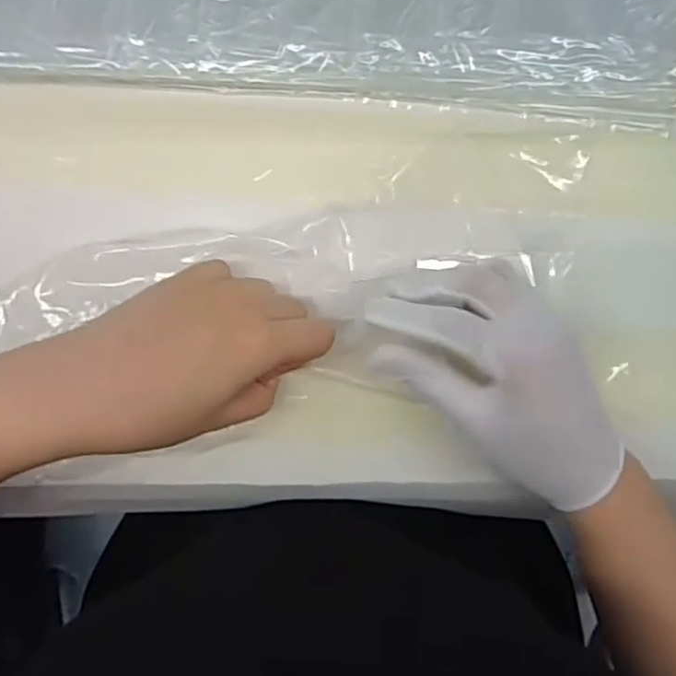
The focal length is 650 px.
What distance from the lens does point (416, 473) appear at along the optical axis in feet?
1.289

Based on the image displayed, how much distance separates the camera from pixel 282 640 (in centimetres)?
44.9

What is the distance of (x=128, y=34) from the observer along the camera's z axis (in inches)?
12.98

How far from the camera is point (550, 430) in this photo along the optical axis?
32.8 centimetres

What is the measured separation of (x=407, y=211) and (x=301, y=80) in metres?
0.098

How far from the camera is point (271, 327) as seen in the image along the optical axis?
0.320m

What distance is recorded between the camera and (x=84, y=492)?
0.399 meters

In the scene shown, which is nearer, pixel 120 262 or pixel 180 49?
pixel 180 49

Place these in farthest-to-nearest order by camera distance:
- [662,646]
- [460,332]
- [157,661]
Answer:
[157,661], [662,646], [460,332]

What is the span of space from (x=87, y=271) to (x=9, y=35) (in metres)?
0.132

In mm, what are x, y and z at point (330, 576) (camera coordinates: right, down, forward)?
(-3, 143, 456)

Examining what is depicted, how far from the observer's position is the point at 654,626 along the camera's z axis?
14.13 inches

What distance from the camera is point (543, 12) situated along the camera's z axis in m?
0.330

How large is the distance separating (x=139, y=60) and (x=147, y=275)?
0.388 feet

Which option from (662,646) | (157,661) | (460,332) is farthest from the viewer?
(157,661)

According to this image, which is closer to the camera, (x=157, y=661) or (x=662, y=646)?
(x=662, y=646)

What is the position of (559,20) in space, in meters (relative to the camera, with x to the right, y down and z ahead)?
(0.123, -0.177, 0.330)

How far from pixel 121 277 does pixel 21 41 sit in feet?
0.446

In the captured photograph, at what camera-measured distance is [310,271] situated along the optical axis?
0.372 metres

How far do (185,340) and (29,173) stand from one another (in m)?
0.170

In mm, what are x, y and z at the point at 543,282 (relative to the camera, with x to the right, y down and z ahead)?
(119, -35, 374)

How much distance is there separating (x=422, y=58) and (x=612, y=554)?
283mm
